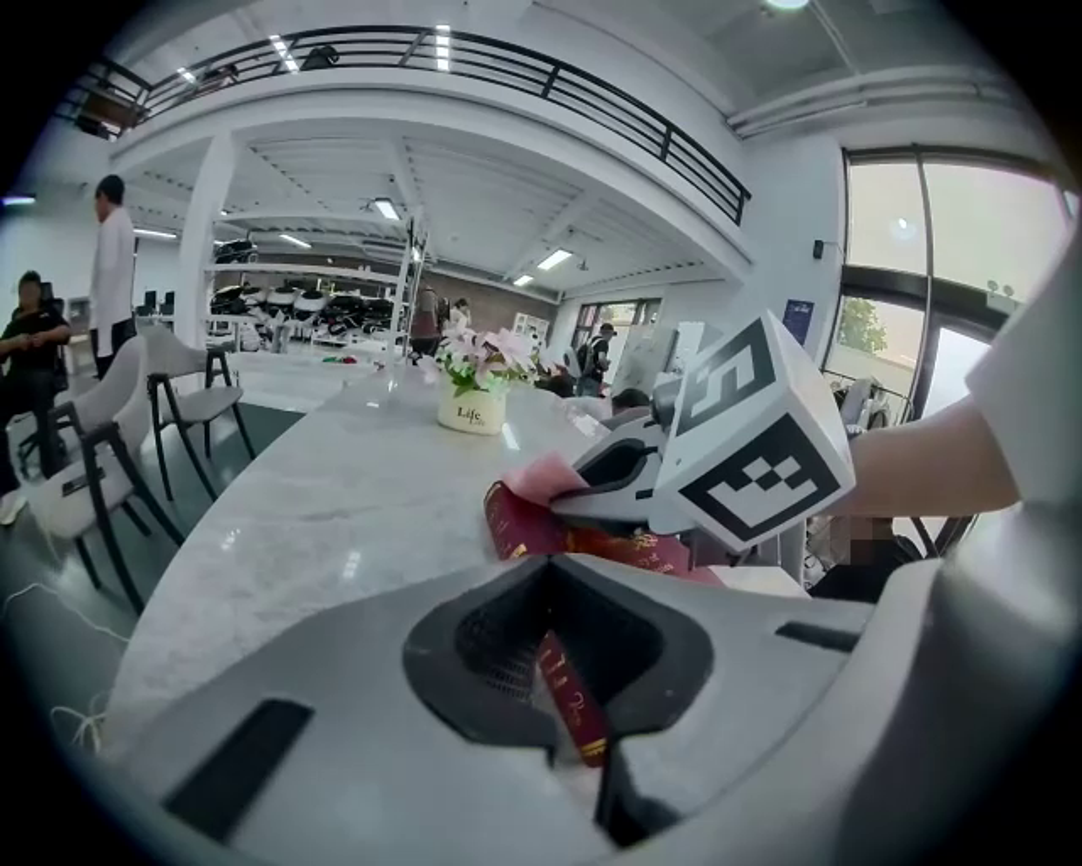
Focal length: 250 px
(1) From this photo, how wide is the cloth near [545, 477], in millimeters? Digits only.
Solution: 37
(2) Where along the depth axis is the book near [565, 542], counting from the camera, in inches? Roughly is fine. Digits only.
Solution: 7
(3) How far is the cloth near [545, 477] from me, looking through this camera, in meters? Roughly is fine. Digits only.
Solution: 0.20
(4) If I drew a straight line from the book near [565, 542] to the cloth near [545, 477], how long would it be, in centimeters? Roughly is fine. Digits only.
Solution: 5
